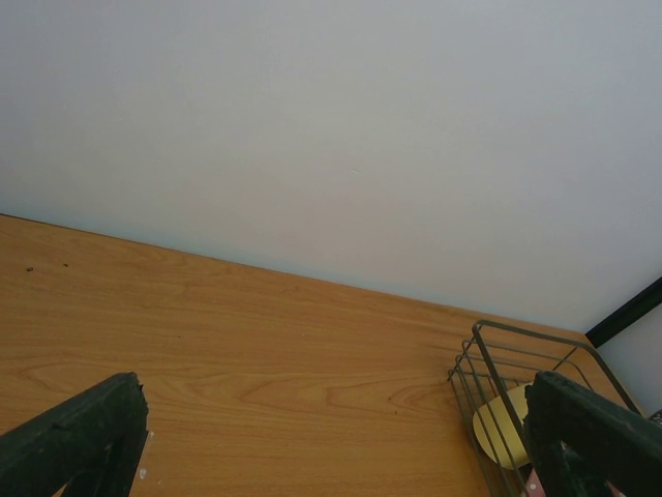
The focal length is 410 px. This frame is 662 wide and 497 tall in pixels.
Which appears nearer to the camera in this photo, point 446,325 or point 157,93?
point 157,93

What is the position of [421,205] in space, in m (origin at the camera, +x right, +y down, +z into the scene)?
(0.136, -0.064, 0.589)

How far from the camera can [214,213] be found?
54.2 centimetres

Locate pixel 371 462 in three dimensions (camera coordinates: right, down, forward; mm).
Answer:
(49, 238, 450)

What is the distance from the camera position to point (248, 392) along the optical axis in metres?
0.449

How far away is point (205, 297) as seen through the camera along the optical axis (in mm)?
519

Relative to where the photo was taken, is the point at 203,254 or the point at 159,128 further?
the point at 203,254

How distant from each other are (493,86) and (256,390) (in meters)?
0.452

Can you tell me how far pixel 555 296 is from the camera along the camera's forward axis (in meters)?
0.806

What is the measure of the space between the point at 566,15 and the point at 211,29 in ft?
1.249

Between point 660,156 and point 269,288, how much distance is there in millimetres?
614

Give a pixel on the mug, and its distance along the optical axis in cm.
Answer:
[500, 433], 48.9 cm

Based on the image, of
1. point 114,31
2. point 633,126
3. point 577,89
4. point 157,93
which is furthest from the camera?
point 633,126

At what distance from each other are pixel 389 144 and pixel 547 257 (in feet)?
1.320

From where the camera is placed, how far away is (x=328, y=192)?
548mm

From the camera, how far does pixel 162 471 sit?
0.356 metres

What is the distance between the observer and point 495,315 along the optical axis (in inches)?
31.71

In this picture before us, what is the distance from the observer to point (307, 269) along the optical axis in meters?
0.640
